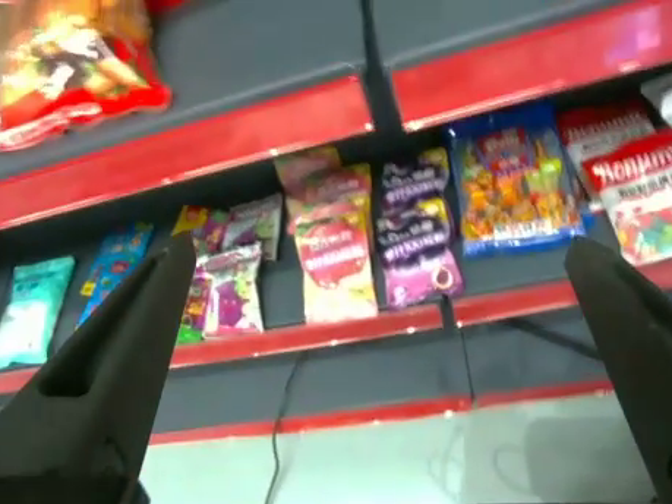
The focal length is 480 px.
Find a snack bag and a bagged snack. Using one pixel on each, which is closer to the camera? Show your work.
Snack bag: pixel (66, 49), depth ≈ 37.4 cm
Bagged snack: pixel (41, 279), depth ≈ 87.1 cm
Comparison: 37.4 < 87.1
Closer: snack bag
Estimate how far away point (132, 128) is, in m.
0.38
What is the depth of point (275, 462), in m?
1.10
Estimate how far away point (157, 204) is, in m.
0.90
